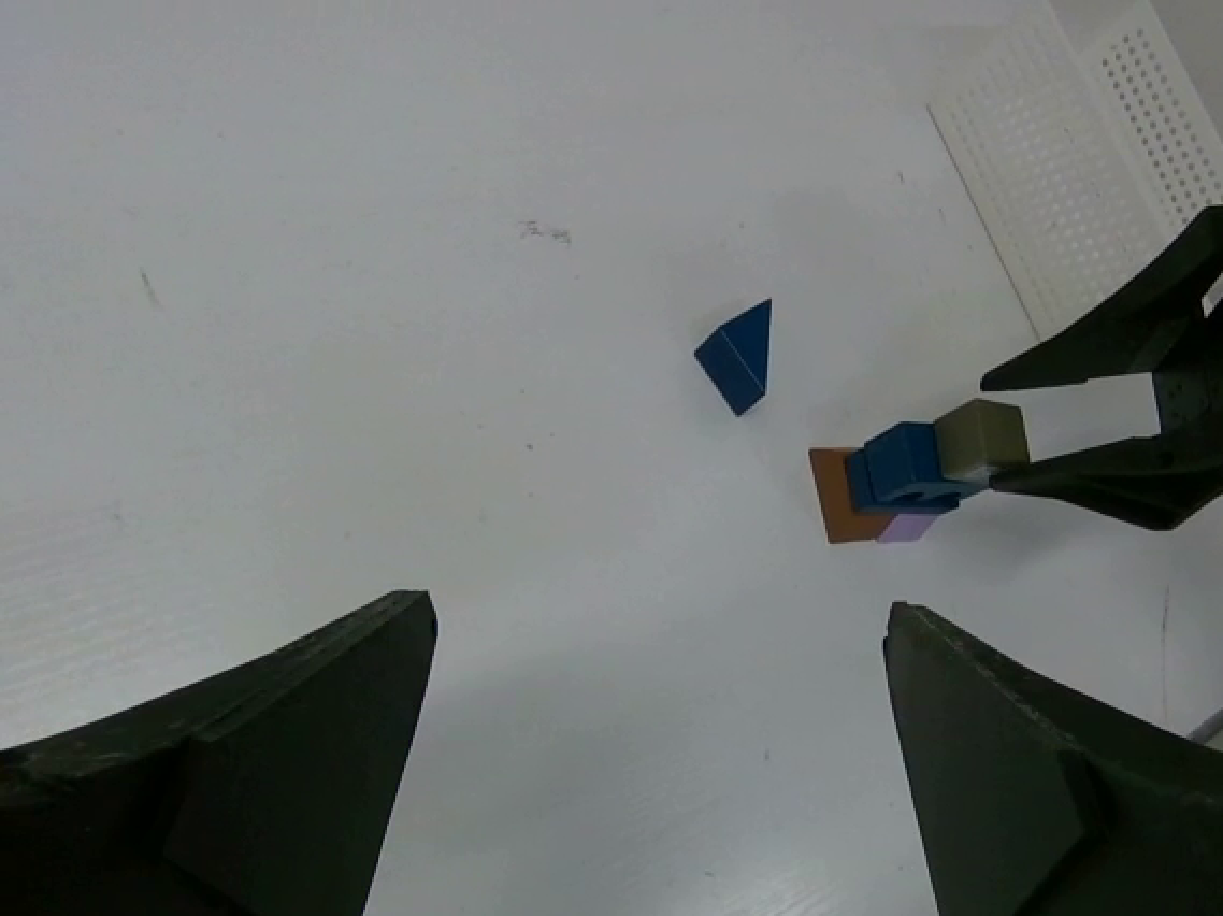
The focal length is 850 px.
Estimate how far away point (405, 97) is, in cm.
40.2
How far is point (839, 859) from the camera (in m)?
0.392
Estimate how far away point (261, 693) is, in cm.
9.6
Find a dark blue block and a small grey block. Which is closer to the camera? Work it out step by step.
Dark blue block: at (734, 355), depth: about 41.4 cm
Small grey block: at (981, 439), depth: about 37.3 cm
Compare the depths: 37.3 < 41.4
Answer: small grey block
